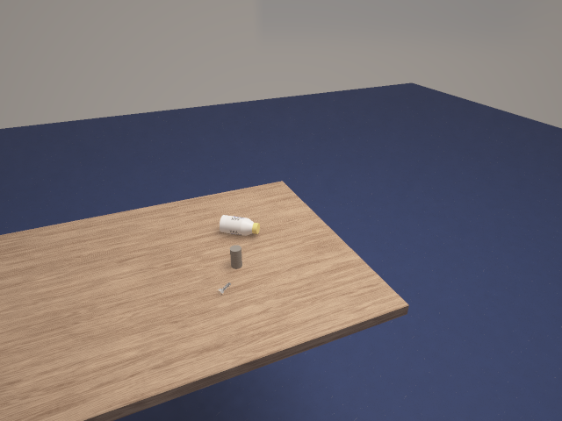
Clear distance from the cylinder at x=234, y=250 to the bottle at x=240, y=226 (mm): 103 millimeters
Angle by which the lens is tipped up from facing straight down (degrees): 60 deg
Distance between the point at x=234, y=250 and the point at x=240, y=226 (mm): 132 millimeters
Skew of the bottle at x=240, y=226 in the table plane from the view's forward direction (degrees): 75 deg
